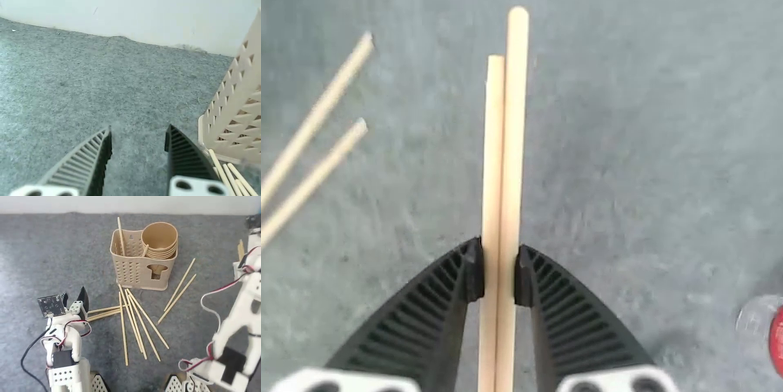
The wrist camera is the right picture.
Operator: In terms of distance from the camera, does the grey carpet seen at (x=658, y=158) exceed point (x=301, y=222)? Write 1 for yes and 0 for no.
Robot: 1
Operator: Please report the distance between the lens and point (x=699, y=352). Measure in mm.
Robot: 324 mm
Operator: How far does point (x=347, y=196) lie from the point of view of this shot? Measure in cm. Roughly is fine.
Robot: 26 cm
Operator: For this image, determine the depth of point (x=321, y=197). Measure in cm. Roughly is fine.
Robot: 25 cm
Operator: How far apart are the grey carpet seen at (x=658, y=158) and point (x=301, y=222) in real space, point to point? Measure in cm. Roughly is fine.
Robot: 27 cm
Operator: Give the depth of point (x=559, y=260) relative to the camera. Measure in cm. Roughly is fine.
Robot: 30 cm
